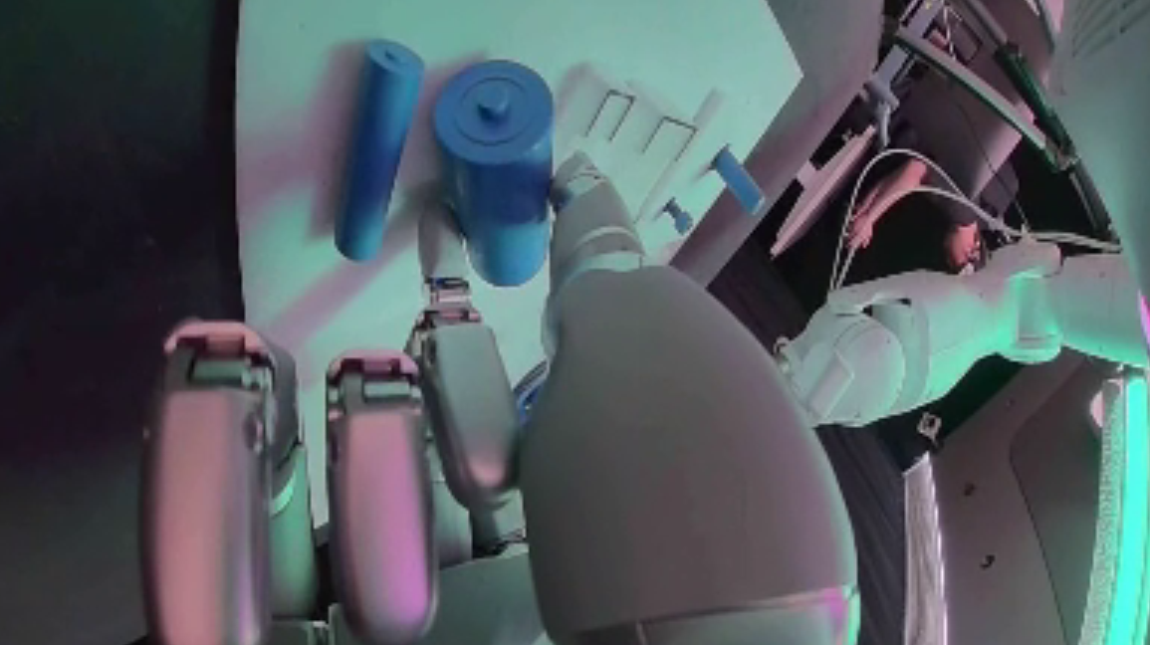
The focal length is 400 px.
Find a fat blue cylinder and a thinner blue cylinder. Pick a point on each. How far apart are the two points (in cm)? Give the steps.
Fat blue cylinder: at (500, 162), depth ≈ 10.2 cm
Thinner blue cylinder: at (374, 144), depth ≈ 9.1 cm
Difference across the image ≈ 3.0 cm
Depth difference = 10.2 − 9.1 = 1.1 cm
Total distance = √(difference across the image² + depth difference²) = √(3.0² + 1.1²) = 3.2 cm
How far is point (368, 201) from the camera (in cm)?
10.1
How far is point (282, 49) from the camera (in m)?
0.073
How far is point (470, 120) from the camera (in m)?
0.103
